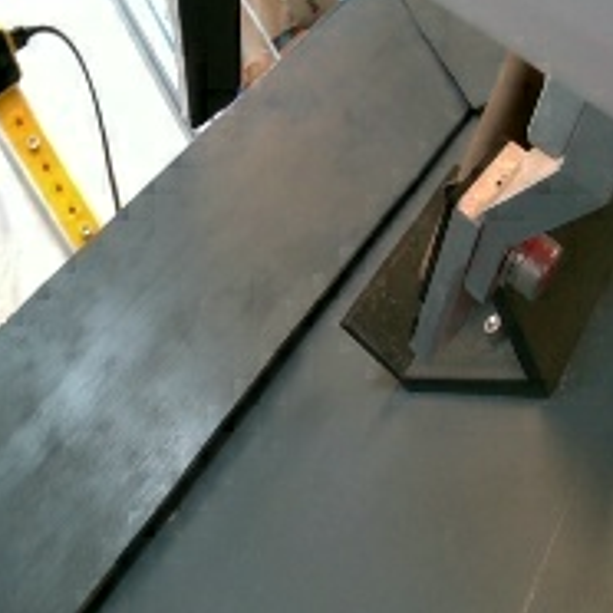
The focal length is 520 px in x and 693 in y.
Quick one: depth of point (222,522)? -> 0.299 m
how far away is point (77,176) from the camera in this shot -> 0.547 m
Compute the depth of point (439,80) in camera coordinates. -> 0.554 m
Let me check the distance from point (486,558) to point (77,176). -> 0.514 m
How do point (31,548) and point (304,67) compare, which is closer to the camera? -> point (31,548)
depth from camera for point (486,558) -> 0.173 m
